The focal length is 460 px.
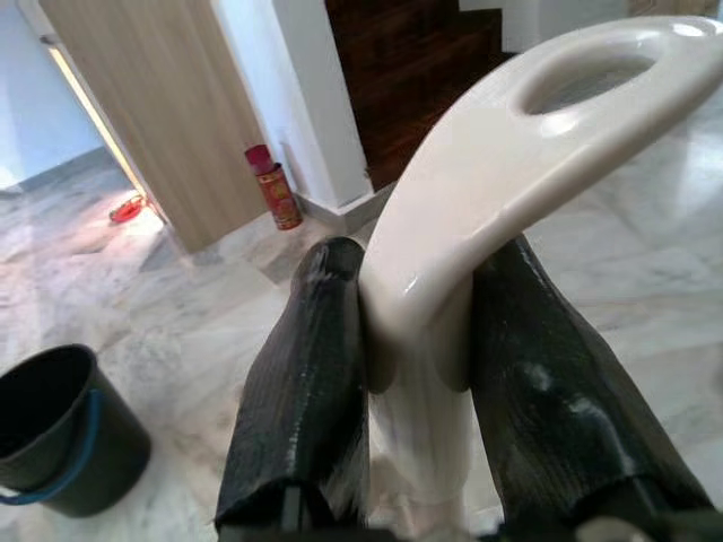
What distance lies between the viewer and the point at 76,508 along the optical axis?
91.3 cm

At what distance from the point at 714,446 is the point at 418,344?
3.271 feet

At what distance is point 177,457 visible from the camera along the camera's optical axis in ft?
3.259

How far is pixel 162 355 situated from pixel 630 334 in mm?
1182

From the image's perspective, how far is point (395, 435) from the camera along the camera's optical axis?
93mm

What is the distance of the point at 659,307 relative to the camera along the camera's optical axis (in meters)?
0.976

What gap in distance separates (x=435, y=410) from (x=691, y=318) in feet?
3.584

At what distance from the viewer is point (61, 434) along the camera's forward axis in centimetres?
82.4

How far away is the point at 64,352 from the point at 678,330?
1290mm

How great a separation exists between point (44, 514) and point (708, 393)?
4.477ft

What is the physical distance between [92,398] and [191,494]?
0.278m

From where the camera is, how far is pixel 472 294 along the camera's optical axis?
0.070m

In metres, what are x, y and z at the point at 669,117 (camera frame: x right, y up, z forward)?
(0.051, 0.024, 0.074)

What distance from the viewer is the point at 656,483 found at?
76 mm

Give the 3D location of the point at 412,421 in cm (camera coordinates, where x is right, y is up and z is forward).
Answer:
(1.0, -3.0, 8.8)

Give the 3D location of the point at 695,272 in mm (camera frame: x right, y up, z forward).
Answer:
(765, -16, 1028)

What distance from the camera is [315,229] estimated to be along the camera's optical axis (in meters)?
1.599

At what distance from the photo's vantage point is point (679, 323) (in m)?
0.937
